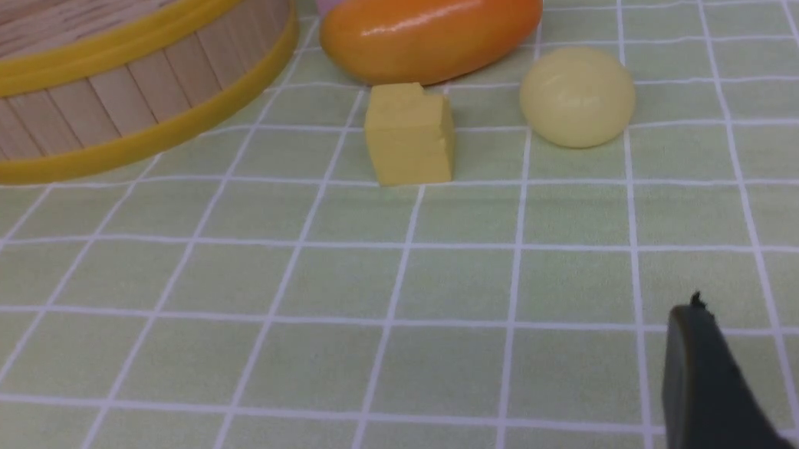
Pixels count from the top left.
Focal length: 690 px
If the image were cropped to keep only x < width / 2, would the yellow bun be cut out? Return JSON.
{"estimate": "yes"}
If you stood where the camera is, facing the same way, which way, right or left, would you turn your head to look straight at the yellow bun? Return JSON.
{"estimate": "right"}
